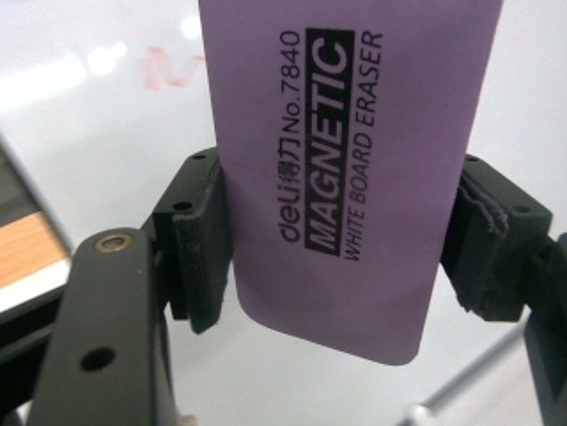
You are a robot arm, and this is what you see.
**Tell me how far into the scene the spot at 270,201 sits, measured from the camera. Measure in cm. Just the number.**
9.7

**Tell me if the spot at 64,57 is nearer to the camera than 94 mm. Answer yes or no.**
no

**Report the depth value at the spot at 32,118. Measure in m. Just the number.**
0.155

